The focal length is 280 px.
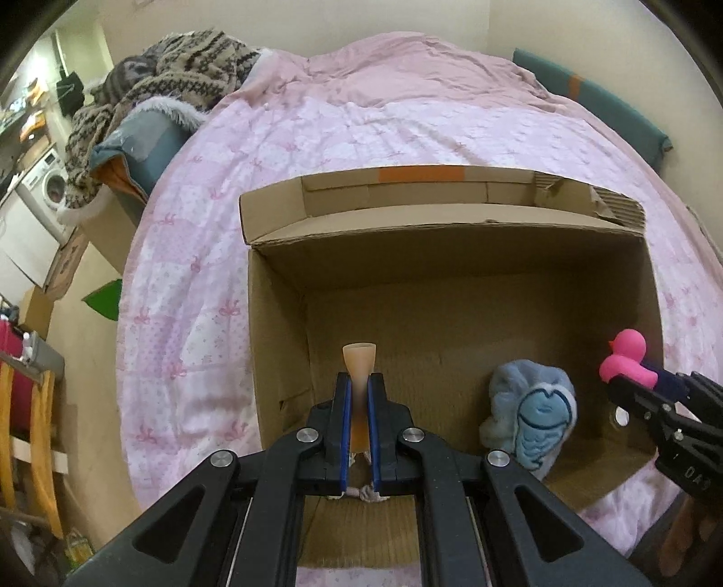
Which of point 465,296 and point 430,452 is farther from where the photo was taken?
point 465,296

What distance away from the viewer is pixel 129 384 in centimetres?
21.5

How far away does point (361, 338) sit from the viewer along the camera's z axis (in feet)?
0.73

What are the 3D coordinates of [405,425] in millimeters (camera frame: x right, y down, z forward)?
(16, 41, 88)

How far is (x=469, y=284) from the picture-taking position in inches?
8.82

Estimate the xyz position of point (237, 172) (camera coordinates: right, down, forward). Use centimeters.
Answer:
(-19.3, -21.4, 37.5)

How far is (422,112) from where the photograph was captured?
55.6cm

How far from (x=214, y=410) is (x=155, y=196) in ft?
1.00

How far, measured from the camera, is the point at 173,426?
0.22 metres

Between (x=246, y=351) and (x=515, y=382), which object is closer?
(x=515, y=382)

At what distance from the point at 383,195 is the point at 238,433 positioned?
28.1cm

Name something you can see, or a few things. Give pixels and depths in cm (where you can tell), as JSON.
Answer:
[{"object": "open cardboard box", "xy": [452, 235], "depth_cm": 13.6}, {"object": "pink quilt", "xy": [362, 136], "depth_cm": 48.6}, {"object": "blue fish plush", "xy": [536, 416], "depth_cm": 14.0}, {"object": "chair", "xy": [32, 443]}]

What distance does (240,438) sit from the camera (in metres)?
0.21

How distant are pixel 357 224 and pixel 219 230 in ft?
0.87

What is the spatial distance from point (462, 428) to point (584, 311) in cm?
16.8

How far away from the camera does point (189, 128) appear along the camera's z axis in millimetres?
395

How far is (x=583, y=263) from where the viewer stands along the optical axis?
0.631ft

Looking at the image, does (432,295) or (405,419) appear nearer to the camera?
(405,419)
